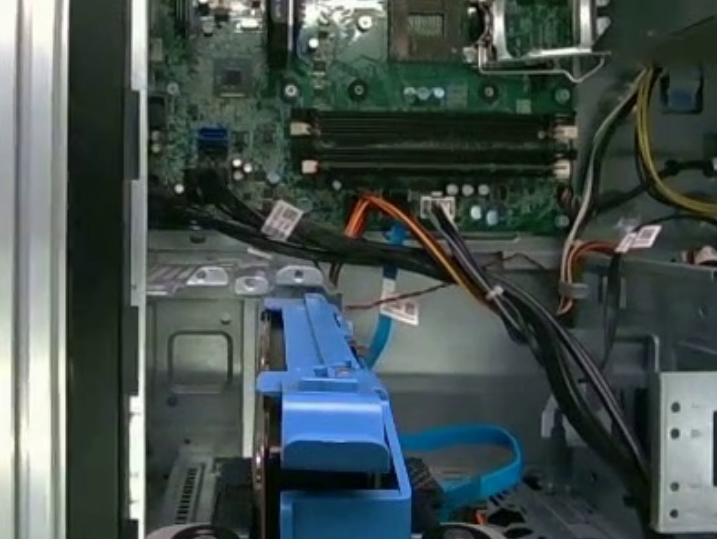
Estimate how far from the lens the motherboard seen at column 366, row 2 is. In inches, please.
Answer:
Around 15.9 in
So how far away from us is the spot at pixel column 614, row 137 in this picture? In inches, please.
Answer:
Around 17.2 in
The spot at pixel column 293, row 246 or the spot at pixel column 388, row 199, which one's closer?
Answer:
The spot at pixel column 293, row 246
From this vantage point, how far off is the spot at pixel column 233, row 406? In inches, please.
Answer:
Around 16.5 in
Please report the distance between the lens and the spot at pixel column 601, row 305. In inches, please.
Answer:
Around 15.4 in
